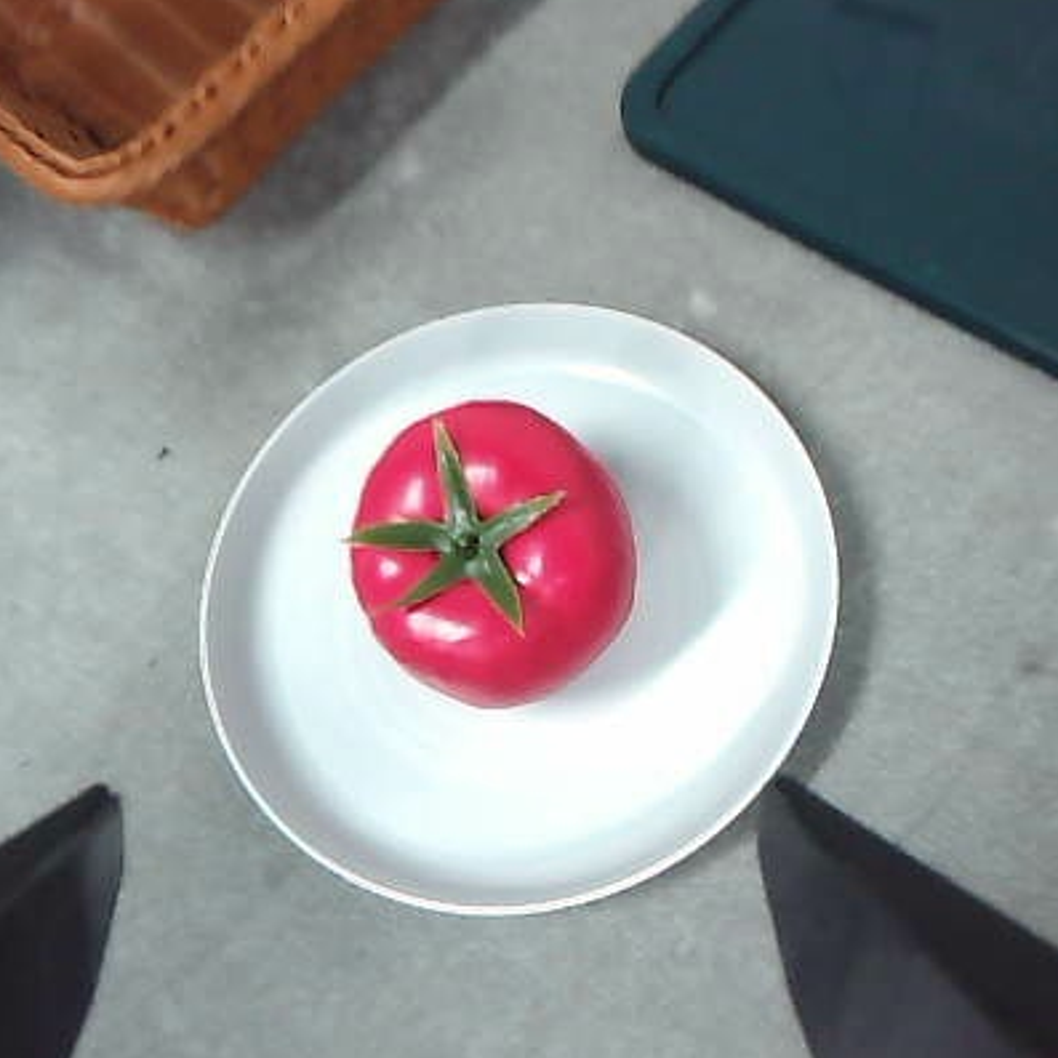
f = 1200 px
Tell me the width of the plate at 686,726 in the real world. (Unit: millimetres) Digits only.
184
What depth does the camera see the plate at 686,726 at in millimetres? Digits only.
326
